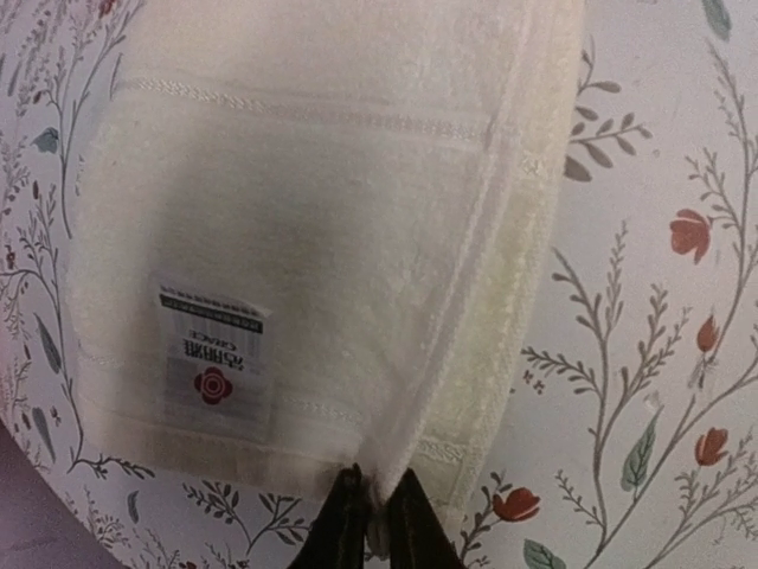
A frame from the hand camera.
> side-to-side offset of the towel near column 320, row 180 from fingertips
left 1.4 centimeters
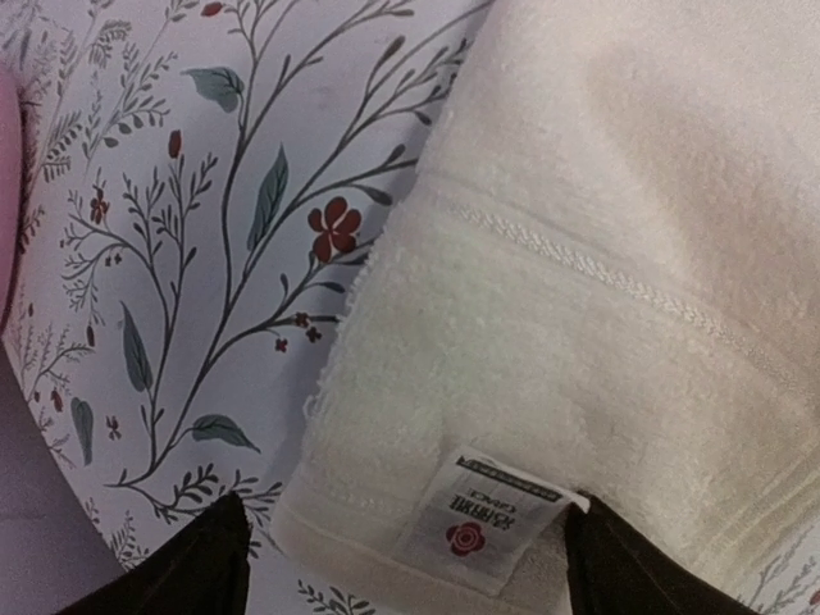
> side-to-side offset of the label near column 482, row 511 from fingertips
right 1.8 centimeters
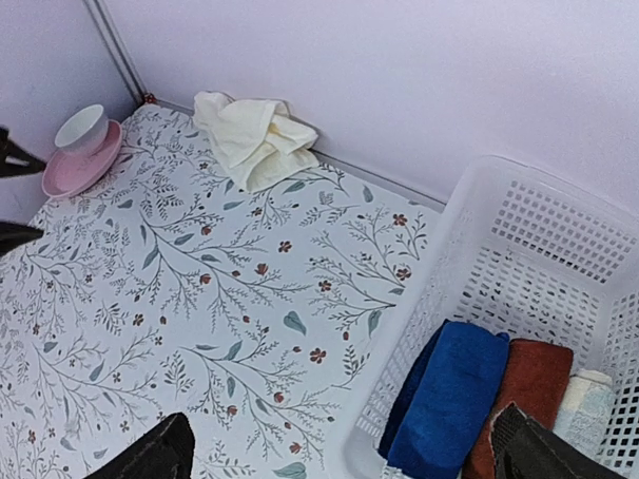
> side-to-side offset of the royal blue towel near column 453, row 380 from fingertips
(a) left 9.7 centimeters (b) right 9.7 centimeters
(b) right 9.7 centimeters
